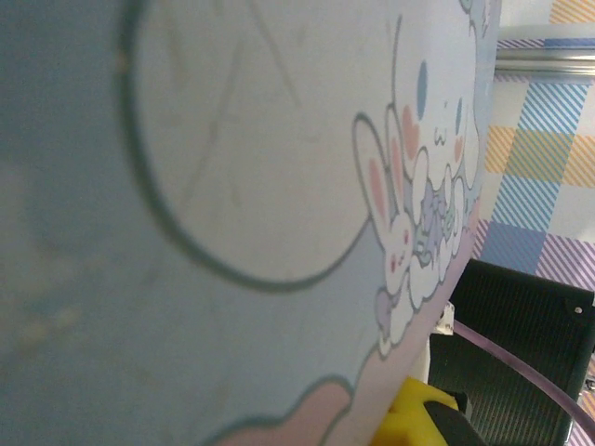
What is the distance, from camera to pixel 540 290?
1.381ft

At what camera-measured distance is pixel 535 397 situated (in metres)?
0.41

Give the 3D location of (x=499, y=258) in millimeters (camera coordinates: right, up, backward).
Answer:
(367, -61, -641)

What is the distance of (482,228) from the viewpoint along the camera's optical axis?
664mm

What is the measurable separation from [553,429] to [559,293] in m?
0.15

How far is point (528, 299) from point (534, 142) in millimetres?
361

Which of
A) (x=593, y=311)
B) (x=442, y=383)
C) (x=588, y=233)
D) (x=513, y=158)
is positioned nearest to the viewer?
(x=593, y=311)

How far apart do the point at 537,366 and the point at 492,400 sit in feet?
0.22

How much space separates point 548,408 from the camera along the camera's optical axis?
0.41m

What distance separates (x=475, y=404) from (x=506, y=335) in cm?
9.3

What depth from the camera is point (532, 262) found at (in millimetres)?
618

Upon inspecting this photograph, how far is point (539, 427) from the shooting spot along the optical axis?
0.41 m

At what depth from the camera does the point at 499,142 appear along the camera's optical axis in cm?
67.5

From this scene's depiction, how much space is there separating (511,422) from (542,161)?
1.464 feet

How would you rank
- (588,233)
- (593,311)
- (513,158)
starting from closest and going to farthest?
1. (593,311)
2. (588,233)
3. (513,158)

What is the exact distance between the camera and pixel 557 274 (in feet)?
1.96

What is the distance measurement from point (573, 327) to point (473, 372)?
0.394 ft

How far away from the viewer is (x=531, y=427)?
41.3 cm

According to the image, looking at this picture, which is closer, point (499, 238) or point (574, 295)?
point (574, 295)

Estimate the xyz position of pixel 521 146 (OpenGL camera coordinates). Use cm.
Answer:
(41.6, 14.2, -65.8)

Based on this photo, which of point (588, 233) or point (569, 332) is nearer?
point (569, 332)

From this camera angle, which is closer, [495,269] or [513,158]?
[495,269]

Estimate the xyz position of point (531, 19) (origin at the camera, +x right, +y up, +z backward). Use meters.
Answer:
(0.380, 0.325, -0.574)
